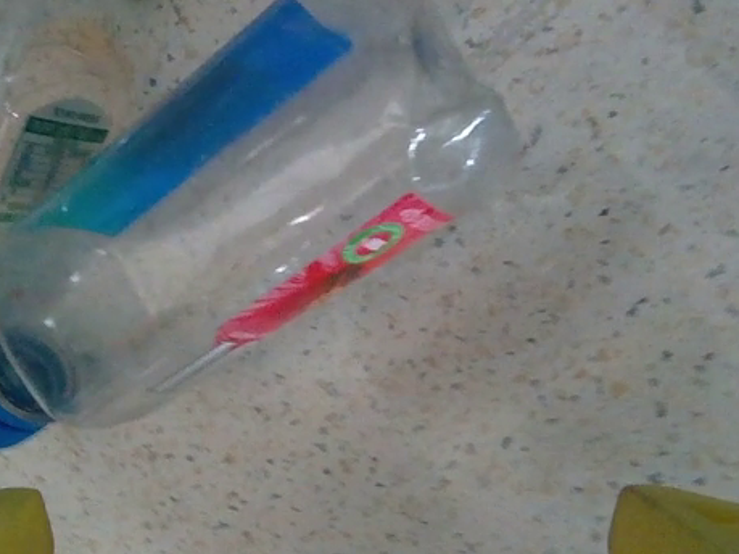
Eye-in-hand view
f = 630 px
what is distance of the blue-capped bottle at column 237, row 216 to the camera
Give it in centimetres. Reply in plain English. It's 12.2 centimeters away.
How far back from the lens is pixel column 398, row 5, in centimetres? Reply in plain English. About 11.9 centimeters from the camera.
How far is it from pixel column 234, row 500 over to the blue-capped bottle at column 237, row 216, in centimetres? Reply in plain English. They're about 10.3 centimeters apart.
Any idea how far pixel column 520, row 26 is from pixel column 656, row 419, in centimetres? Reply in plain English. About 9.8 centimeters.
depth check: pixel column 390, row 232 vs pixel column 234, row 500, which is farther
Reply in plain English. Farther: pixel column 234, row 500
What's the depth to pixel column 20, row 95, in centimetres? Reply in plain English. That's 14.6 centimeters.
